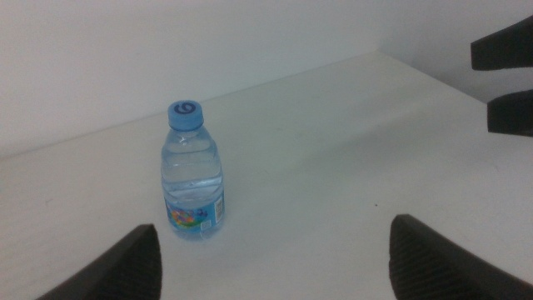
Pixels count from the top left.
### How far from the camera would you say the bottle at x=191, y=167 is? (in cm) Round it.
37 cm

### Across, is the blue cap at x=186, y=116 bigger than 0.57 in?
yes

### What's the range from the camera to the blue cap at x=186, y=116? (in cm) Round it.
35 cm

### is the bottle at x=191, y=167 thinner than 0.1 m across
yes

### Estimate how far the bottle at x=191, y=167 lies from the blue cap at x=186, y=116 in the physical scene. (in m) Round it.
0.05 m

